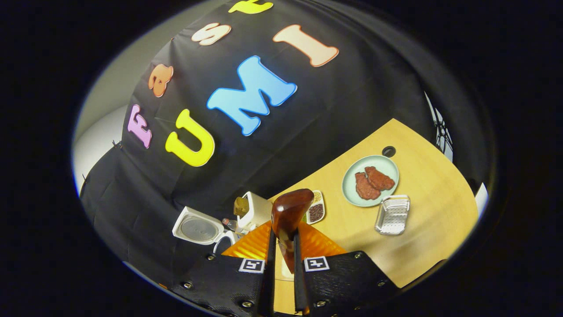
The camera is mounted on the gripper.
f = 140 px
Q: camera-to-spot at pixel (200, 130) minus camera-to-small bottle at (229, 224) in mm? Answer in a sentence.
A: The spot at pixel (200, 130) sits deeper in the scene than the small bottle at (229, 224), by 81 millimeters.
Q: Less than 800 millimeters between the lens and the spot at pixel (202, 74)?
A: yes
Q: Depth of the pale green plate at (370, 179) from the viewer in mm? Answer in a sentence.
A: The camera depth at the pale green plate at (370, 179) is 396 millimeters.
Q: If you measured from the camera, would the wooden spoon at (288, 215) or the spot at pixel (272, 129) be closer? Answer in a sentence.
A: When the wooden spoon at (288, 215) and the spot at pixel (272, 129) are compared by distance to the camera, the closer is the wooden spoon at (288, 215).
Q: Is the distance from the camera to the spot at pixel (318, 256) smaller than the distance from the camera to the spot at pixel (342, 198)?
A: yes
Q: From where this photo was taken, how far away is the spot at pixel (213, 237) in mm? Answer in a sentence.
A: The spot at pixel (213, 237) sits 563 millimeters from the camera.
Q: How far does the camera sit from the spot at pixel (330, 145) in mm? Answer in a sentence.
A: From the viewpoint of this photo, the spot at pixel (330, 145) is 669 millimeters away.
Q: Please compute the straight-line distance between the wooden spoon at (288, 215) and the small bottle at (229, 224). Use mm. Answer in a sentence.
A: A straight line from the wooden spoon at (288, 215) to the small bottle at (229, 224) would be 578 millimeters long.
